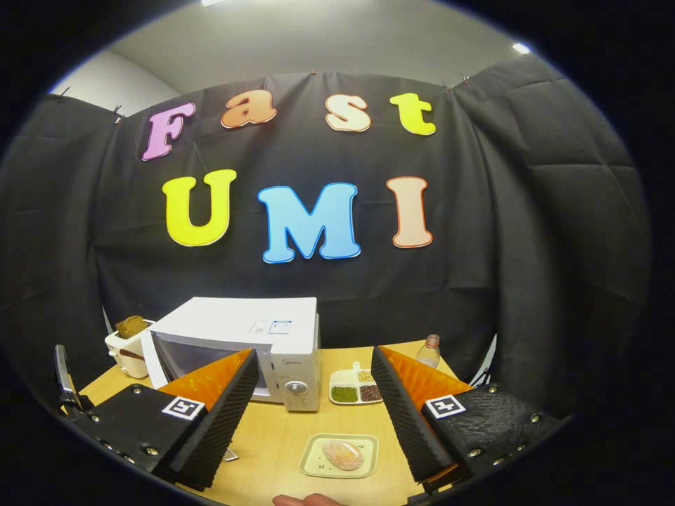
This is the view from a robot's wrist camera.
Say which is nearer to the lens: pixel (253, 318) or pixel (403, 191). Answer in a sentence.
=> In this photo, of pixel (253, 318) and pixel (403, 191), the one closer to the camera is pixel (253, 318).
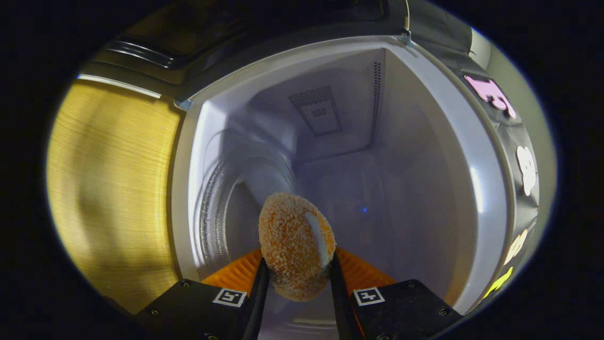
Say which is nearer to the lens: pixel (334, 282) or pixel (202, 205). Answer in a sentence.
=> In this photo, of pixel (334, 282) and pixel (202, 205), the one closer to the camera is pixel (334, 282).
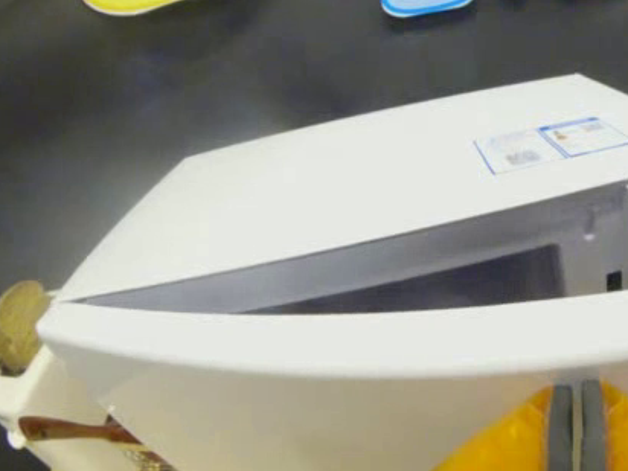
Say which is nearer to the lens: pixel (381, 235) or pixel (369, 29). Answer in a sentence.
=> In this photo, of pixel (381, 235) and pixel (369, 29), the one closer to the camera is pixel (381, 235).
